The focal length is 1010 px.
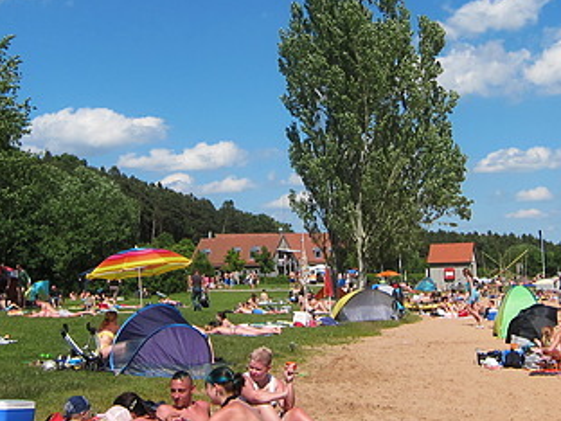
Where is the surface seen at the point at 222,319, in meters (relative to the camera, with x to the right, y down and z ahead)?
(-1.40, 2.58, 24.42)

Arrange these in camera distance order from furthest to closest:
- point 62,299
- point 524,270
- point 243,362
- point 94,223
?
1. point 524,270
2. point 94,223
3. point 62,299
4. point 243,362

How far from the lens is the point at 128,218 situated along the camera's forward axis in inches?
2950

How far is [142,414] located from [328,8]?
1313 inches

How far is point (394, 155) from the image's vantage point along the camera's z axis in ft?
127

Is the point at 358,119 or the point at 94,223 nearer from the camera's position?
the point at 358,119

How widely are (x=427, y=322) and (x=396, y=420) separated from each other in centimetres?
2247

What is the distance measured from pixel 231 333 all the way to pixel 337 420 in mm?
12188

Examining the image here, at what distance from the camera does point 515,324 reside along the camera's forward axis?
70.1ft

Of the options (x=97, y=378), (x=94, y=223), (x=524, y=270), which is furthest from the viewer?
(x=524, y=270)

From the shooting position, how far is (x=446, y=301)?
45.7 metres

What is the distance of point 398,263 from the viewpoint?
4210cm

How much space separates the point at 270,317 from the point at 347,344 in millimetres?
9806

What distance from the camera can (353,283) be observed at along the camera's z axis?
38.8 metres

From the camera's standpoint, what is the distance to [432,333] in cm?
2677

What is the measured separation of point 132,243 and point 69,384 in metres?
60.9

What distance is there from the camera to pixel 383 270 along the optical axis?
143 ft

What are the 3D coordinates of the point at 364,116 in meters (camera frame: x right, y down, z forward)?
(3.29, -3.72, 39.44)

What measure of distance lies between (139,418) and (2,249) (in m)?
36.7

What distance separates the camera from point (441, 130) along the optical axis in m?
39.3

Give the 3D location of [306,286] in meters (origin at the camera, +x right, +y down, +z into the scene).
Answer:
(1.03, 2.99, 40.27)

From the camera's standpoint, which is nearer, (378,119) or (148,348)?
(148,348)

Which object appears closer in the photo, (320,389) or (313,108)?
(320,389)
